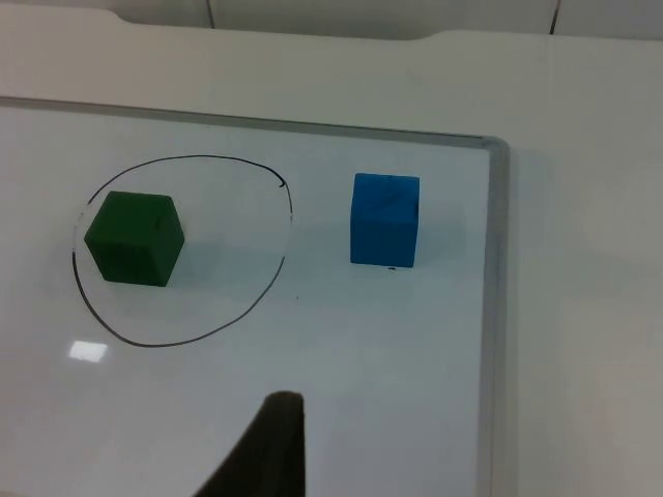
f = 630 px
Which sits further from the lens, pixel (18,361) or pixel (126,81)?
(a) pixel (18,361)
(b) pixel (126,81)
b
Order pixel (295,216) and pixel (126,474) by distance to the camera: which is closest?
(a) pixel (126,474)
(b) pixel (295,216)
a
Check: pixel (21,84) nearer than 1500 millimetres to camera?
(a) No
(b) Yes
b
